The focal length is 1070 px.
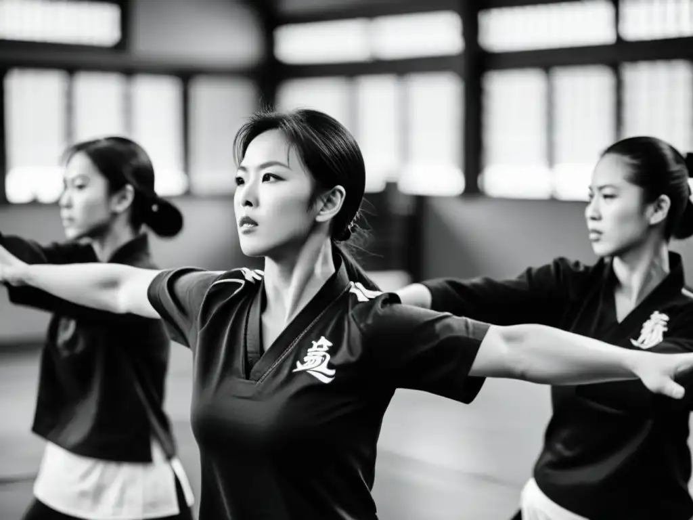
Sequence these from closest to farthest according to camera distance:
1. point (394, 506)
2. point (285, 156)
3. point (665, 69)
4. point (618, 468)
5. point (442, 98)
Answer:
point (285, 156)
point (618, 468)
point (394, 506)
point (665, 69)
point (442, 98)

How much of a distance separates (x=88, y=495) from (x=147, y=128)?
7.43 metres

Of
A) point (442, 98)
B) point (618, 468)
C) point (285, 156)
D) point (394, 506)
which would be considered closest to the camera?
point (285, 156)

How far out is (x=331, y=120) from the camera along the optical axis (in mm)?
1864

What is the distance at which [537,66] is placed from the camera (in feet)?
28.0

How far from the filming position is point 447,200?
9.50 metres

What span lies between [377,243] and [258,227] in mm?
7770

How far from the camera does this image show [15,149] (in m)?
8.69

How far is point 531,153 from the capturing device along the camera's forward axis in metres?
8.92

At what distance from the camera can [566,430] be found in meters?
2.56

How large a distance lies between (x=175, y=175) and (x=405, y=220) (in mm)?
2278

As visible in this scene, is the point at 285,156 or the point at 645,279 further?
the point at 645,279

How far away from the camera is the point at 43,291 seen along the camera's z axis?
2.64 metres

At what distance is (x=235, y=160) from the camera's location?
2008 mm

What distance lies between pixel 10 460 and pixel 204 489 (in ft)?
11.7

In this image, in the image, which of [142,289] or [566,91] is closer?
[142,289]

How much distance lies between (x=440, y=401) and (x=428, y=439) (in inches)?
43.1

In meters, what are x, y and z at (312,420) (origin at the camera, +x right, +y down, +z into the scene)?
(-0.05, 0.25, 1.67)

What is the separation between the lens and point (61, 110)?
29.7 feet

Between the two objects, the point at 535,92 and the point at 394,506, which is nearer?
the point at 394,506

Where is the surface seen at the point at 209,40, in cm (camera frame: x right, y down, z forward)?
(-131, -210, 1026)

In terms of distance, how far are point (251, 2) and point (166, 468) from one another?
842 cm

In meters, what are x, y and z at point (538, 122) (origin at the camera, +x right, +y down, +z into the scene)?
(1.57, -1.12, 8.78)
